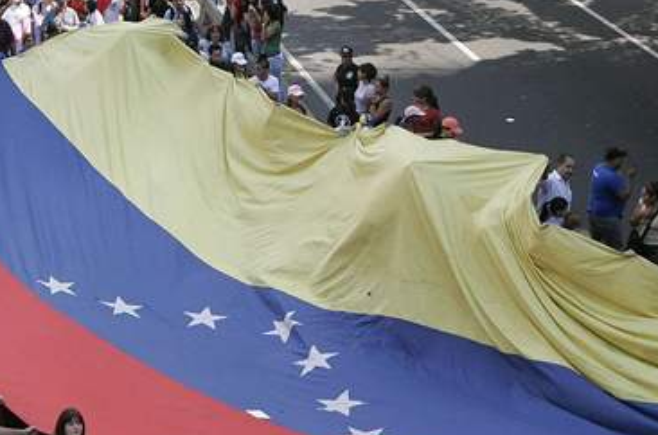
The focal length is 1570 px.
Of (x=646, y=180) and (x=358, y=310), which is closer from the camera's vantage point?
(x=358, y=310)

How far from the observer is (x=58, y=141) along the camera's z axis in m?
14.8

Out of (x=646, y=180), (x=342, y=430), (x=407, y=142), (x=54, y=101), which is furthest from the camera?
(x=646, y=180)

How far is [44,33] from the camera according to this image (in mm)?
20014

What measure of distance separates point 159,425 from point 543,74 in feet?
42.2

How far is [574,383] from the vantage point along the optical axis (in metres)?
10.8

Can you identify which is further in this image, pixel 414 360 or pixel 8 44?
pixel 8 44

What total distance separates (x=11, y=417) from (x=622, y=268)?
185 inches

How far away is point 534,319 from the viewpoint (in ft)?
37.0

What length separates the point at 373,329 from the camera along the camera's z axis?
1172 centimetres

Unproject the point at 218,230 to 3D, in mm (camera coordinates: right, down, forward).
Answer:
(-946, 115, 13370)

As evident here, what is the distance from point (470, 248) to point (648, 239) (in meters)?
3.00

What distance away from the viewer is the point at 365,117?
17.1 m

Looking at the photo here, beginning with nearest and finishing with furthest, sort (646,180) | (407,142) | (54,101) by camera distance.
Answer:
(407,142) → (54,101) → (646,180)

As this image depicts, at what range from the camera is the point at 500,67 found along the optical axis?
73.8 feet

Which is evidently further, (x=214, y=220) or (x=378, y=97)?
(x=378, y=97)

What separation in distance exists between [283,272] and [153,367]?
158 cm

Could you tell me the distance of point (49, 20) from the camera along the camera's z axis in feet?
65.8

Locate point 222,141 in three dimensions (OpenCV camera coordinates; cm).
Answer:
(-100, -71, 1455)

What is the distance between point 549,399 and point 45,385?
352 cm

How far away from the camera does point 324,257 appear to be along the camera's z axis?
40.6 feet

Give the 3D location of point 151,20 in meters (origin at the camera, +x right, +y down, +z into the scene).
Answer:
(-1.91, -2.12, 16.76)

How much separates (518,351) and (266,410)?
185 centimetres
